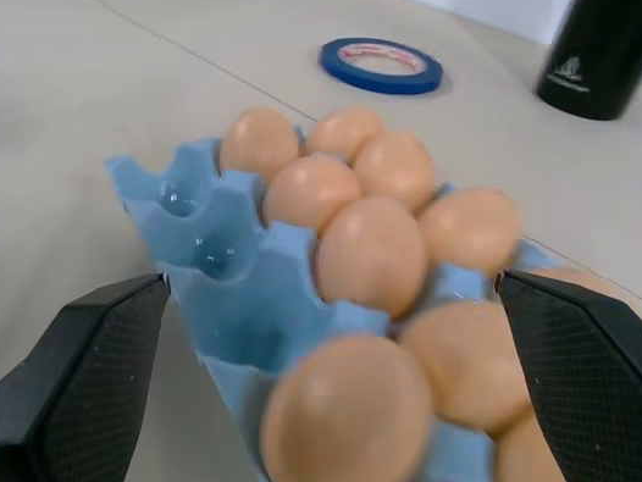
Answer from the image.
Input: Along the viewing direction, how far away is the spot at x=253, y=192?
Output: 20.2 centimeters
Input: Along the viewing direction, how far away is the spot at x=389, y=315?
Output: 16.1 centimeters
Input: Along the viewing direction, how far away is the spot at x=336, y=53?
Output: 43.4 centimeters
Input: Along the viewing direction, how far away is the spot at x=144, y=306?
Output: 8.8 centimeters
